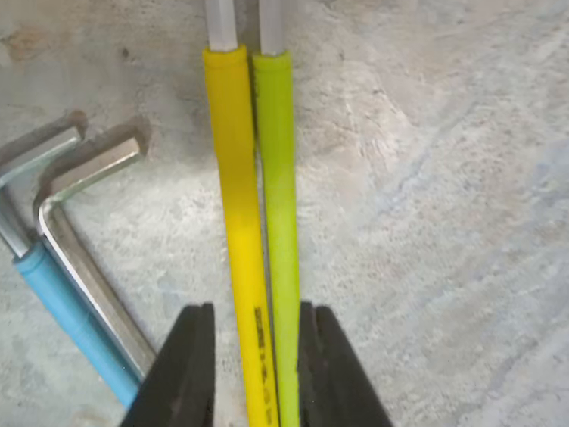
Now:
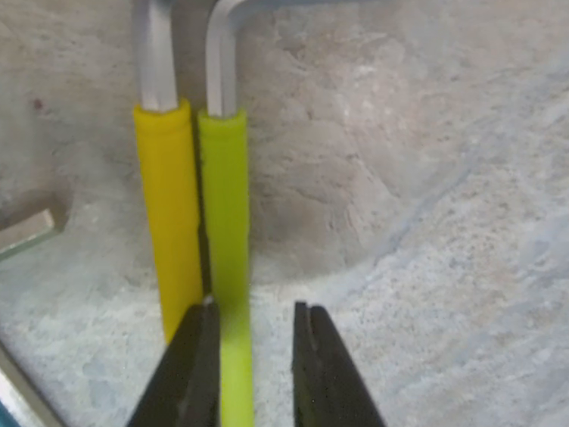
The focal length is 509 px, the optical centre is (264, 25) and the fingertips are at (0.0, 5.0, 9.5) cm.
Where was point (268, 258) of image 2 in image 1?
[311, 181]
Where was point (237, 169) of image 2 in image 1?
[285, 103]
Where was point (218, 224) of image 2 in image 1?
[269, 151]
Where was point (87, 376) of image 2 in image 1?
[161, 290]
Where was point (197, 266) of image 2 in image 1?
[253, 187]
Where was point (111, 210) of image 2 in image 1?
[182, 142]
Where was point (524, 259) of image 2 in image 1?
[529, 181]
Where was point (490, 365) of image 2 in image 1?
[505, 280]
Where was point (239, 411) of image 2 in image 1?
[290, 320]
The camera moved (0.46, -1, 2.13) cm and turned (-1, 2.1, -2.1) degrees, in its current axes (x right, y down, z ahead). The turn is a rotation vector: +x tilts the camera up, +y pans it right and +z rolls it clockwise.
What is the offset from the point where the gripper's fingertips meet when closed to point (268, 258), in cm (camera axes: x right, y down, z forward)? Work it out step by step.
Match in image 1: (311, 181)
Lens distortion: small
With the camera's turn undone = (311, 181) rotated by (1, -2.1, 2.1) degrees = (287, 172)
Disparity in y = 172 - 258 = -86 px
Pixels from centre = 172 - 25 = 147 px
Depth = (focal length * move down - pixels from centre * move ahead) / disparity = (509 * (-1) - 147 * 2.13) / (-86) = (-509 - 313.11) / (-86) = -822.11 / (-86) = 9.6 cm
Right of the camera ~ 0.1 cm
Down from the camera ~ 4.1 cm
Offset = (right, down, depth) - fingertips = (0.1, 4.1, 9.6) - (0.0, 5.0, 9.5) = (0.1, -0.9, 0.1) cm
Would the fingertips close on that exact spot? yes
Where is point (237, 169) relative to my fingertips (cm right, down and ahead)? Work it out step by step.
Match in image 1: (285, 103)
Lens distortion: small
With the camera's turn undone = (285, 103) rotated by (1, -2.1, 2.1) degrees = (264, 94)
Disparity in y = 94 - 169 = -75 px
Pixels from centre = 94 - 25 = 69 px
Depth = (focal length * move down - pixels from centre * move ahead) / disparity = (509 * (-1) - 69 * 2.13) / (-75) = (-509 - 146.97) / (-75) = -655.97 / (-75) = 8.7 cm
Right of the camera ~ -0.5 cm
Down from the camera ~ 2.3 cm
Offset = (right, down, depth) - fingertips = (-0.5, 2.3, 8.7) - (0.0, 5.0, 9.5) = (-0.5, -2.7, -0.8) cm
Would the fingertips close on that exact spot? no
